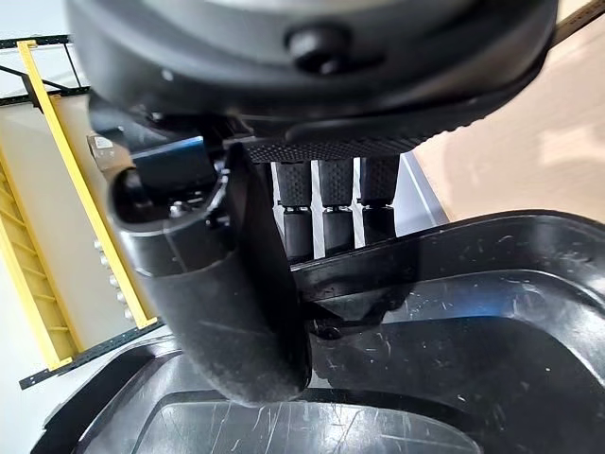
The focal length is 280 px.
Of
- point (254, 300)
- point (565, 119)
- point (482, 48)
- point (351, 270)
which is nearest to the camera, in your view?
point (482, 48)

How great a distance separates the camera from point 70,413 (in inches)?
5.77

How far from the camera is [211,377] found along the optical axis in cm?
7.6

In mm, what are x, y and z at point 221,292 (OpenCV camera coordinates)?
(-18, 12, 62)

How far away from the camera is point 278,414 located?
3.58 inches

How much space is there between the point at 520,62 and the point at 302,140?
0.140ft

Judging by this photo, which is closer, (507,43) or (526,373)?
(507,43)

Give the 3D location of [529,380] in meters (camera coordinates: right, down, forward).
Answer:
(0.069, 0.043, 0.085)

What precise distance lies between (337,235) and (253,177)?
2.94 inches

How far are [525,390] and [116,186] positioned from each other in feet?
0.405

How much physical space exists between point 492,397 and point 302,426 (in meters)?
0.058

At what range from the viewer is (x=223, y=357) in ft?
0.237

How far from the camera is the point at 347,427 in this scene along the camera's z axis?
8.3cm

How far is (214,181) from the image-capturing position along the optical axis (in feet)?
0.191

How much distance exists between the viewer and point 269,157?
0.264 feet

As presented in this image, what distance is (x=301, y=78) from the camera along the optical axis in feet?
0.159

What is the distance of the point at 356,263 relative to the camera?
0.325 feet

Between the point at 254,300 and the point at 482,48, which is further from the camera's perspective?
the point at 254,300

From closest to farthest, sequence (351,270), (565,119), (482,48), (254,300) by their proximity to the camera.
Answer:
1. (482,48)
2. (254,300)
3. (351,270)
4. (565,119)

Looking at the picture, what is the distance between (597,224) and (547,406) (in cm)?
5.5

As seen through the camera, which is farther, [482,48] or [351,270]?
[351,270]

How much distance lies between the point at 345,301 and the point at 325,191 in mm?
58

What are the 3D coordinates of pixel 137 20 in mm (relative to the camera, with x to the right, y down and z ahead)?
(-24, -32, 42)
